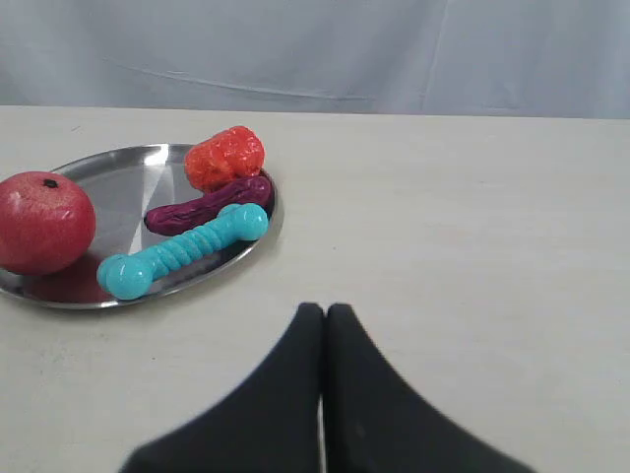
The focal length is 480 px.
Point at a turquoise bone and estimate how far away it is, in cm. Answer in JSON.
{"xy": [182, 251], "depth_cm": 38.8}
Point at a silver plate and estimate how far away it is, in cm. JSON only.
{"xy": [129, 163], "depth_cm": 54.9}
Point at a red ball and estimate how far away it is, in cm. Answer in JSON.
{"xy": [44, 221], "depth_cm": 36.5}
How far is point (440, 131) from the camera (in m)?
0.626
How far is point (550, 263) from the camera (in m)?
0.411
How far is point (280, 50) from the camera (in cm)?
91.3
